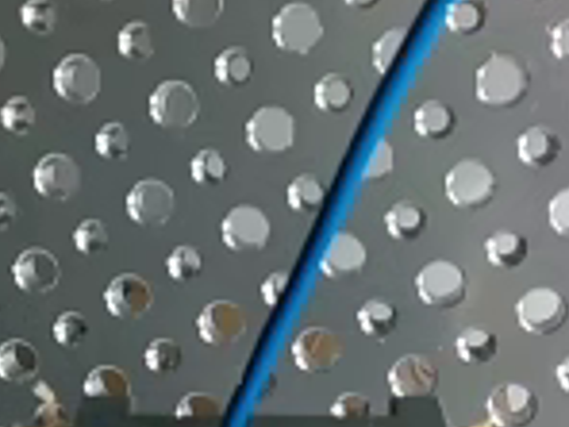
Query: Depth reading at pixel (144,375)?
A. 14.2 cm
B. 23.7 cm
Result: B
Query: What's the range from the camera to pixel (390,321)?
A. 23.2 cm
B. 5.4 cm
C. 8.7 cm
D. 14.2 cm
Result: A
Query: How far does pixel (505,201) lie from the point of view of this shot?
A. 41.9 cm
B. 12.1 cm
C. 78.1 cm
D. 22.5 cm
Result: D
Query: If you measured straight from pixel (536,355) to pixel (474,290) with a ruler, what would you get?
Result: 1.8 cm
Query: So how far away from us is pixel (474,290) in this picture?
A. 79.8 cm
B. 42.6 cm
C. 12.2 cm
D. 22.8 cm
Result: D
